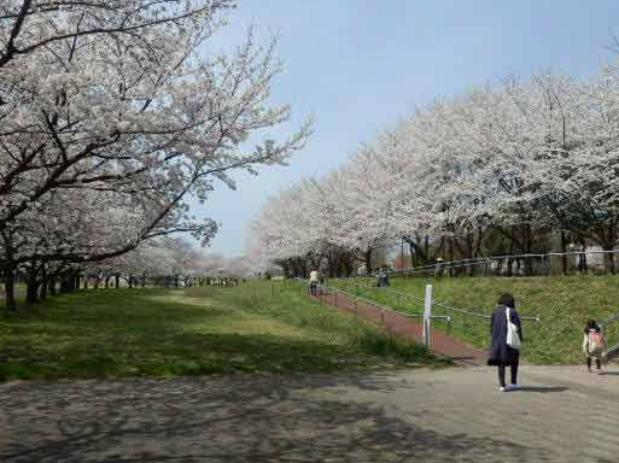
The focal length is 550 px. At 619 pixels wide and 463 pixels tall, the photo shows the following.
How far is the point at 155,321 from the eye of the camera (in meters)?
22.8

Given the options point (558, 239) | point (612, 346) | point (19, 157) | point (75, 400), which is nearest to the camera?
point (75, 400)

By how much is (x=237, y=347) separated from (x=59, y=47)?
27.9ft

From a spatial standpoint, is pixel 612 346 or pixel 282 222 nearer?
pixel 612 346

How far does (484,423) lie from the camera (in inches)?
300

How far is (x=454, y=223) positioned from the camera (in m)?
30.5

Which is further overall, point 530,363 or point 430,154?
point 430,154

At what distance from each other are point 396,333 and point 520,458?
34.8ft

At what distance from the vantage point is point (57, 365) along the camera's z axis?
12.0 m

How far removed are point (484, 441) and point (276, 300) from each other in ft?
78.0

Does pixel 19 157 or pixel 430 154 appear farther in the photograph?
pixel 430 154

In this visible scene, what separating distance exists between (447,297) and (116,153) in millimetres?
15549

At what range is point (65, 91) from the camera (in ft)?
29.8

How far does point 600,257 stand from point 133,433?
27.1 metres

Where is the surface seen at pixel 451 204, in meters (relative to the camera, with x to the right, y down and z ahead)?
(7.91, -1.51, 30.16)

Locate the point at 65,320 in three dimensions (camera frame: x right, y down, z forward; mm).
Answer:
(-9944, 3607, 22646)

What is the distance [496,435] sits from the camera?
6992 mm

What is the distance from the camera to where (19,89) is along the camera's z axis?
9050 millimetres

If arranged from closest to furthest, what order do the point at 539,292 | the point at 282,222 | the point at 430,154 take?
the point at 539,292 → the point at 430,154 → the point at 282,222

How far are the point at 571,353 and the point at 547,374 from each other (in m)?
2.72

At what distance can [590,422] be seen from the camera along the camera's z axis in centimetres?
775

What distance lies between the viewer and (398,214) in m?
33.0

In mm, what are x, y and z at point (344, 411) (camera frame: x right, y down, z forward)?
(528, 2703, 8310)
